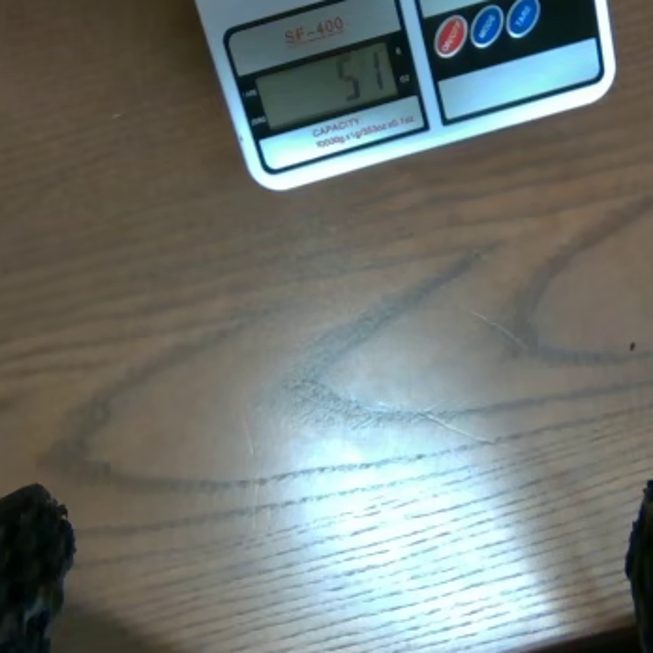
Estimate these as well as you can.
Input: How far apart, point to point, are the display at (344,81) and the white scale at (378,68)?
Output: Straight line: 1.4 centimetres.
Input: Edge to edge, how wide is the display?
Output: I'd say 2.0 centimetres.
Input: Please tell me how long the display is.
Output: That's around 5.1 centimetres.
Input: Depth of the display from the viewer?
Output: Depth: 23.4 centimetres.
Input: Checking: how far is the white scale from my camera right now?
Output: Close to 23.4 centimetres.
